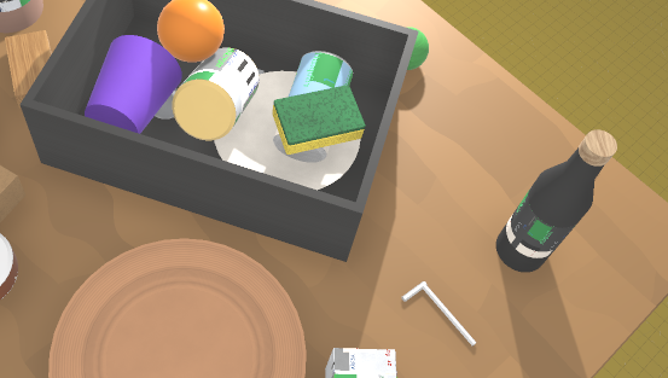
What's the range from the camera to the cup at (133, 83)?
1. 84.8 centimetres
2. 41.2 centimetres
1. 84.8 centimetres
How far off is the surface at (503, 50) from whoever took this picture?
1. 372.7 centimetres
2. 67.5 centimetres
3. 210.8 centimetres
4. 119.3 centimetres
3. 210.8 centimetres
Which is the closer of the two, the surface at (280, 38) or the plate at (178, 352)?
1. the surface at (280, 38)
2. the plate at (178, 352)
2. the plate at (178, 352)
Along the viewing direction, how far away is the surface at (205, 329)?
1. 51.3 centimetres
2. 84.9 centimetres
2. 84.9 centimetres
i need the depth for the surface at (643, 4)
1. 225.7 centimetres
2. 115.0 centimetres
1. 225.7 centimetres
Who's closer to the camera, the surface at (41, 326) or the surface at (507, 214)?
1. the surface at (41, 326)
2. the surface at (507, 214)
1. the surface at (41, 326)
